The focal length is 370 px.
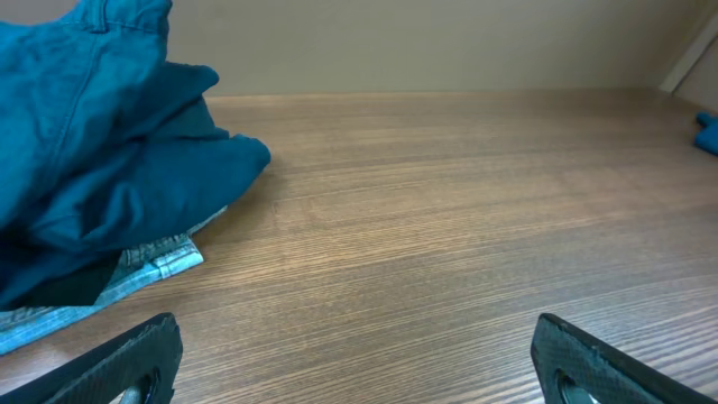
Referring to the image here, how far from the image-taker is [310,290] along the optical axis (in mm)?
296

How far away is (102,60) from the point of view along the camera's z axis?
0.26m

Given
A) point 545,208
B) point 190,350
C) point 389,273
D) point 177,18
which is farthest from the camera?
point 177,18

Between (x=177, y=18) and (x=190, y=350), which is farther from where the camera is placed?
(x=177, y=18)

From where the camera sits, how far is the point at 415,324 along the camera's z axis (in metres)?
0.28

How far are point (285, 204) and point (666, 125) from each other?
74.6 centimetres

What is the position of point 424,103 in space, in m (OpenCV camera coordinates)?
(0.112, -0.171, 0.630)

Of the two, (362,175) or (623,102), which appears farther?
(623,102)

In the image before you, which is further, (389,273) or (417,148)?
(417,148)

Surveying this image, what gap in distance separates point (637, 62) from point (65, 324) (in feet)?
3.52

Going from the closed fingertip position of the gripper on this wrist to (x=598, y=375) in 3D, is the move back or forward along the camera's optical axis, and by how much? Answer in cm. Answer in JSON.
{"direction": "back", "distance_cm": 2.5}

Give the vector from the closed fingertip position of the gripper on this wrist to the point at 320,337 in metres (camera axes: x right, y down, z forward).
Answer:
(-0.028, 0.064, 0.169)

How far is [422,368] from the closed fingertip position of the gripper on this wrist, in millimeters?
184

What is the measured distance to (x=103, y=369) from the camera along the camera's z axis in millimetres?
67

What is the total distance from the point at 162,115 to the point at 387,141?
29.0cm

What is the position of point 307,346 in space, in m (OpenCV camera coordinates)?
(-0.037, 0.102, 0.258)

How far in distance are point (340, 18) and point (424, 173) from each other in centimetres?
28.6

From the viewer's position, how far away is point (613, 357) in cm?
6.9

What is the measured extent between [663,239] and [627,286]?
115 mm

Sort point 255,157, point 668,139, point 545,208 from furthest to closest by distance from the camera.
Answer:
point 668,139
point 545,208
point 255,157

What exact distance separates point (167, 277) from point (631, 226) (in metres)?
0.48

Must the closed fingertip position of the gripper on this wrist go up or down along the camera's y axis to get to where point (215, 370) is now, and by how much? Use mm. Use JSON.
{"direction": "down", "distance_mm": 76}

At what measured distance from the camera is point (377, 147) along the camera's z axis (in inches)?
19.37

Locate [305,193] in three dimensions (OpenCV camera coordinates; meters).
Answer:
(-0.059, -0.010, 0.396)

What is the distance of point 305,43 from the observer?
56.0cm

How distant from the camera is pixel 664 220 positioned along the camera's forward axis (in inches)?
17.03

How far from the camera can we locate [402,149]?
1.620 ft
